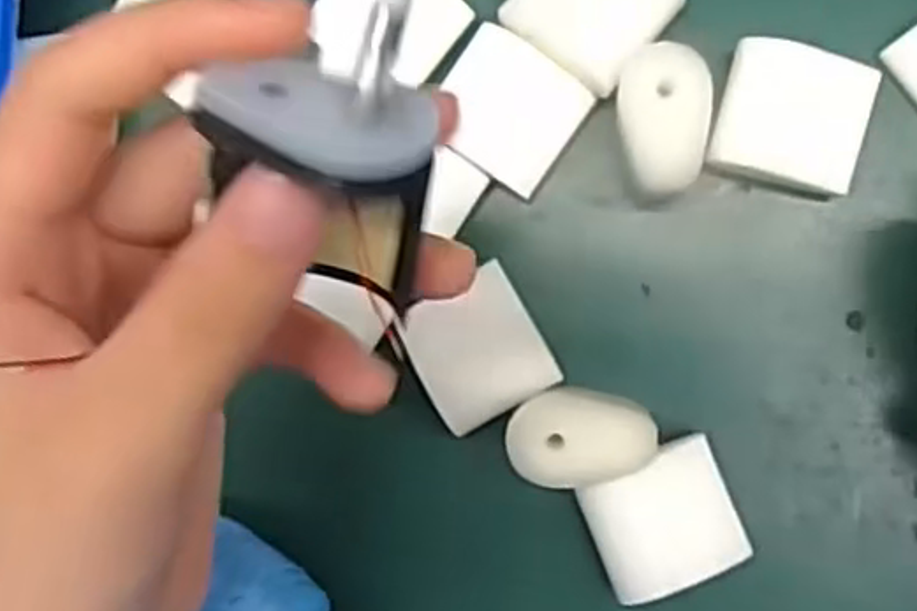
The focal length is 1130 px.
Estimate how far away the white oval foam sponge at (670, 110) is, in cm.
28.9
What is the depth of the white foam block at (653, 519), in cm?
29.5
